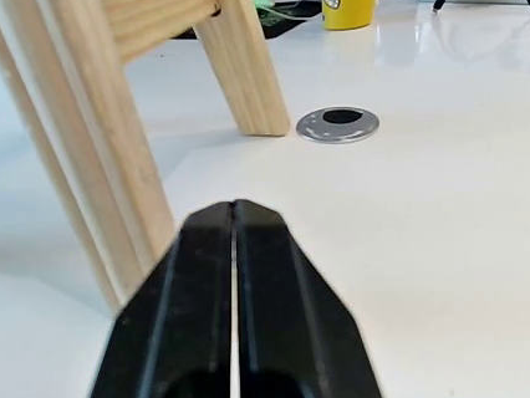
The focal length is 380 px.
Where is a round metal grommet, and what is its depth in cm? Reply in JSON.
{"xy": [332, 124], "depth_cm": 27.9}
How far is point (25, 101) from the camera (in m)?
0.125
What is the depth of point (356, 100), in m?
0.318
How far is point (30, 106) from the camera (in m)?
0.126
